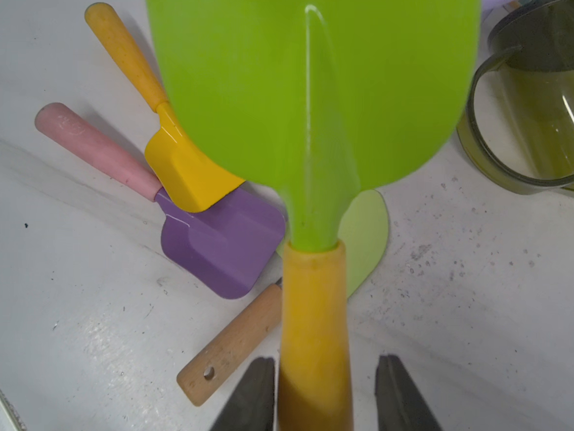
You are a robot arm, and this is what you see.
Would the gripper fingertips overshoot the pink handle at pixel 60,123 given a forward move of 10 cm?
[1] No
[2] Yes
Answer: 1
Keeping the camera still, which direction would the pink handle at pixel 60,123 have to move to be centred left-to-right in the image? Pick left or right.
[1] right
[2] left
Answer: 1
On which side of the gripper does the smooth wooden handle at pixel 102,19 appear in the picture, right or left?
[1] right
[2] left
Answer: 2
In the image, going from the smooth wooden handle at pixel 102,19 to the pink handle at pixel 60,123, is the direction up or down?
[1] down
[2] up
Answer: 1
